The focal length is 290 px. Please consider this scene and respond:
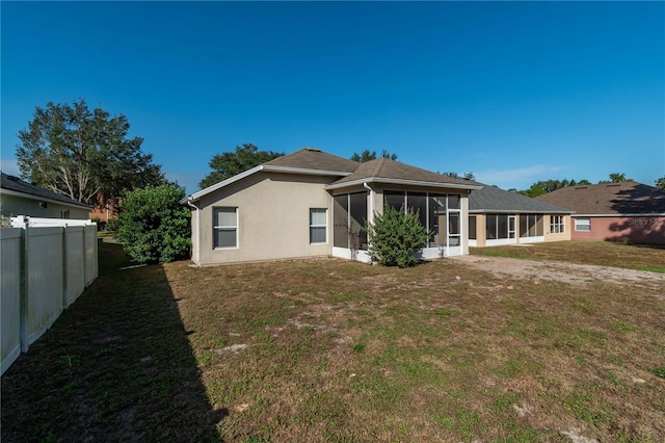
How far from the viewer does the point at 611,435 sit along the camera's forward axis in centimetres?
229

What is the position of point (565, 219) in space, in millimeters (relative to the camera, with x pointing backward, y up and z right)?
(-25344, 134, 20069)

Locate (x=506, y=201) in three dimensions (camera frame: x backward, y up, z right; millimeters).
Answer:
(-21062, 1449, 12444)

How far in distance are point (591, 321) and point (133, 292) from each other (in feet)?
30.0

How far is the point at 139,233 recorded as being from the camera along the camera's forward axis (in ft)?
36.9

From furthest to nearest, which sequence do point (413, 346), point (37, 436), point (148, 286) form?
1. point (148, 286)
2. point (413, 346)
3. point (37, 436)

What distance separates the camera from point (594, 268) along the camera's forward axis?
10.2 meters

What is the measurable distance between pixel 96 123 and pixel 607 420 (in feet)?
142

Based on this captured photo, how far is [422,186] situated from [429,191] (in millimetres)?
540

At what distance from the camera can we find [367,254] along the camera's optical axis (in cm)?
1103

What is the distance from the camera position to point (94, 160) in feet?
104

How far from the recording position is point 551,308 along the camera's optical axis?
18.4 ft

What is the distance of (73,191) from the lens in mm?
33094

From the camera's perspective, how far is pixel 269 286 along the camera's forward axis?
7.55 meters

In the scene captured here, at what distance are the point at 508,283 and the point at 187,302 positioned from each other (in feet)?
25.7

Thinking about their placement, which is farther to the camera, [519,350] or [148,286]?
[148,286]

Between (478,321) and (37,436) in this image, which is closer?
(37,436)

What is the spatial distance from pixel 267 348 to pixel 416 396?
1952 millimetres

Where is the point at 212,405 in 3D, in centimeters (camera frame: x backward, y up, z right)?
(-263, -164, -107)

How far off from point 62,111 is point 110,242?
21415 mm

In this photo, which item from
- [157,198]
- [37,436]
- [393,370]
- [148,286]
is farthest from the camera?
[157,198]

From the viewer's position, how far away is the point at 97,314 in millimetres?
5262

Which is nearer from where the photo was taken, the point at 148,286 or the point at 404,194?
the point at 148,286
